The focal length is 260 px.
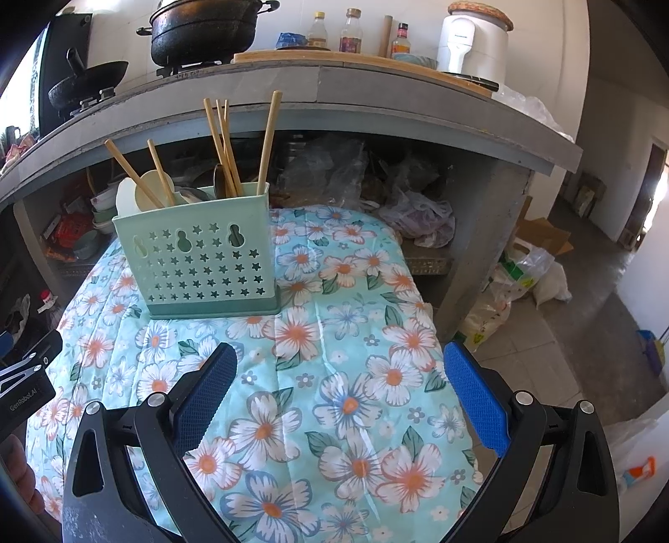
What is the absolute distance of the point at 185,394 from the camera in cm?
6.3

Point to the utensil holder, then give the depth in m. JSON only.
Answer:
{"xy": [205, 259], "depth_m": 0.240}

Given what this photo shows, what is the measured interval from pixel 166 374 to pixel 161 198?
0.204m

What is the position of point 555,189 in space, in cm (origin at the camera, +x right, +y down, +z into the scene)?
(121.9, -49.1, 103.0)

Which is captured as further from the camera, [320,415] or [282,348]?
[282,348]

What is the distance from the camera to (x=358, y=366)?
256 millimetres

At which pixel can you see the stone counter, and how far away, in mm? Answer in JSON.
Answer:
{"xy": [376, 84], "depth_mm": 286}

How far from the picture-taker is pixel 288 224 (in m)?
0.437

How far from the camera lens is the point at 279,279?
1.106 feet

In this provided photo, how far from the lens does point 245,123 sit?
1.109 feet

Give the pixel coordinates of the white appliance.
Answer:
[473, 42]

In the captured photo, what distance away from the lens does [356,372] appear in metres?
0.248

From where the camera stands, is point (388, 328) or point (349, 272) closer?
point (388, 328)

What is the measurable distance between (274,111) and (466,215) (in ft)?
1.790

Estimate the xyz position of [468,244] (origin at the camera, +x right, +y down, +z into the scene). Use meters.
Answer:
(0.312, -0.076, 0.578)

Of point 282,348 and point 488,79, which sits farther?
point 488,79

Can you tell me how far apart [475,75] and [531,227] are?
1.859 ft

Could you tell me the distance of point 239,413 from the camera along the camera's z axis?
196 millimetres

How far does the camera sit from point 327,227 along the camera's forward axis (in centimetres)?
44.1

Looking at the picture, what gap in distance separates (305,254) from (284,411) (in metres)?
0.226
